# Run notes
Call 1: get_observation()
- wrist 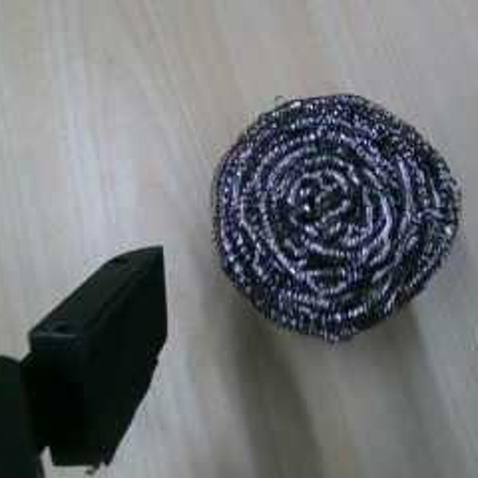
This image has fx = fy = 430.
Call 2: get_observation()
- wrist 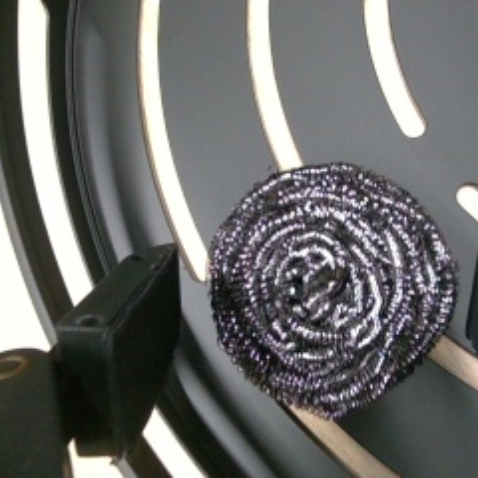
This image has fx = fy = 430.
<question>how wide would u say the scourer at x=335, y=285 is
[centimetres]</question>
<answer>5.6</answer>
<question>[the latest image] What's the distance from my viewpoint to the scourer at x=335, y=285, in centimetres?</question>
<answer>9.6</answer>
